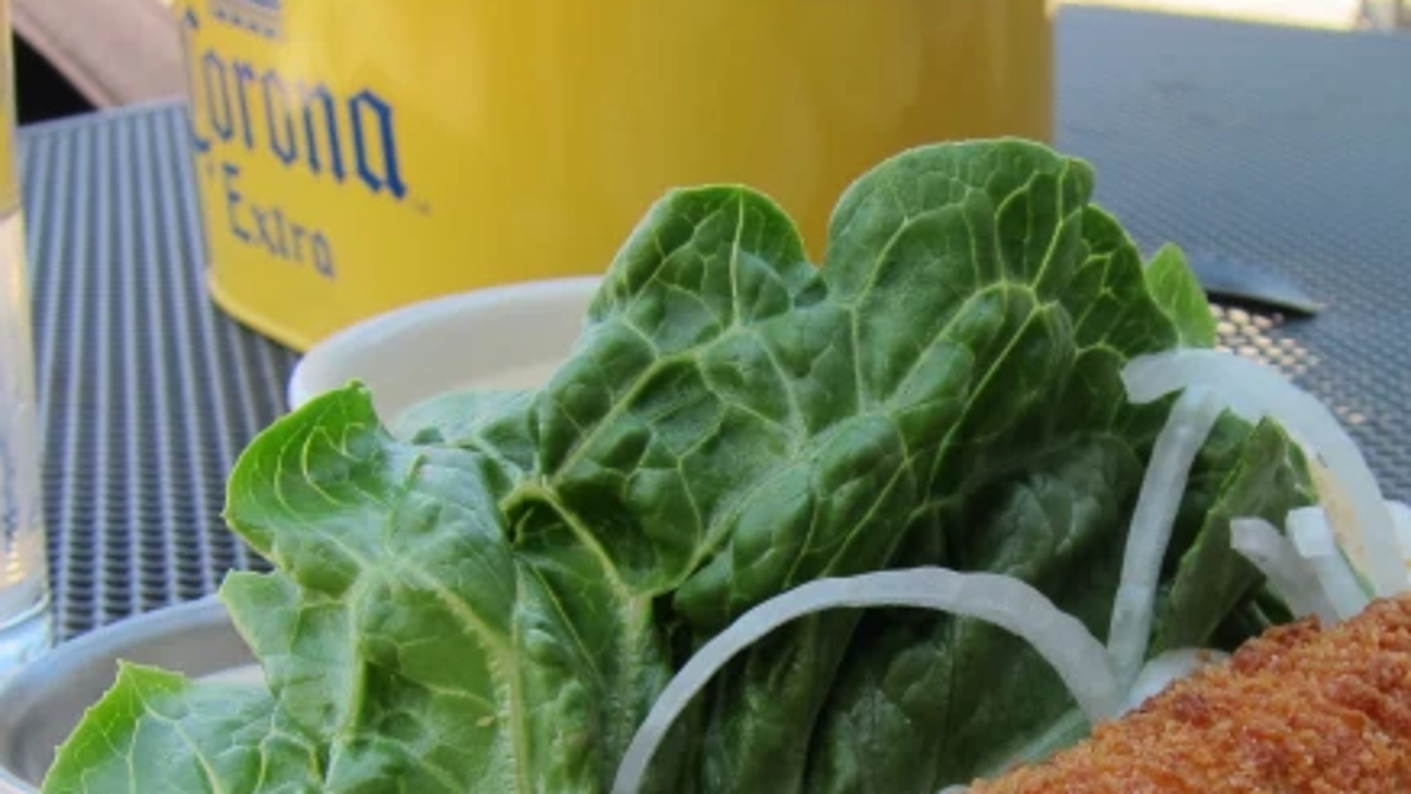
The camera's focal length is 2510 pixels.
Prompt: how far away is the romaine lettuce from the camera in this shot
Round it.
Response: ~30 centimeters.

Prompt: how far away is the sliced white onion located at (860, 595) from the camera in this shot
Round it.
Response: ~30 centimeters.

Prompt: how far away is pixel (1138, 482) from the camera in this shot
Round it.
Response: ~34 centimeters.

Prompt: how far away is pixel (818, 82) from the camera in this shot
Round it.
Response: ~43 centimeters.

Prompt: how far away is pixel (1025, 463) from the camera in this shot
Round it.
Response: ~33 centimeters.

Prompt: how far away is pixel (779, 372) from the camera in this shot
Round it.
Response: ~31 centimeters.

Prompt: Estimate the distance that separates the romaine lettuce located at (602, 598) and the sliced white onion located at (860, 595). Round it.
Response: ~3 centimeters.

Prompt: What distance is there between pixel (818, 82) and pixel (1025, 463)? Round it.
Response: ~13 centimeters.

